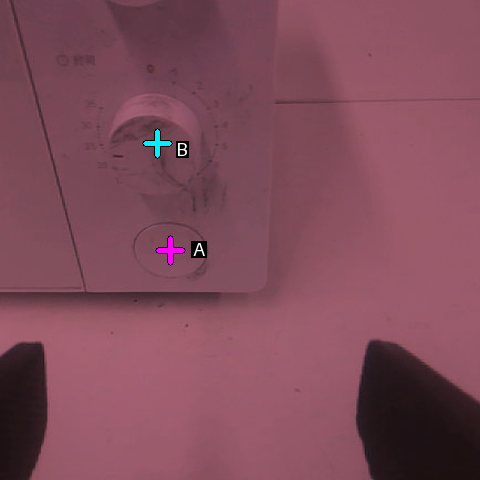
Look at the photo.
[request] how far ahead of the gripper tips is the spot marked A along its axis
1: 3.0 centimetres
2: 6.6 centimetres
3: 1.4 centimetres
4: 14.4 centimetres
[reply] 4
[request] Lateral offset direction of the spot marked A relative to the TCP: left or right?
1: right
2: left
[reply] 2
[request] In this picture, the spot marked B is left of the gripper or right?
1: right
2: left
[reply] 2
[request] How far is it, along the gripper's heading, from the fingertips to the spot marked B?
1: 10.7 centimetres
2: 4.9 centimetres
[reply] 1
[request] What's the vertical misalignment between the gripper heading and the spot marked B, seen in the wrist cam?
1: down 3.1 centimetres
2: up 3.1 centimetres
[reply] 2
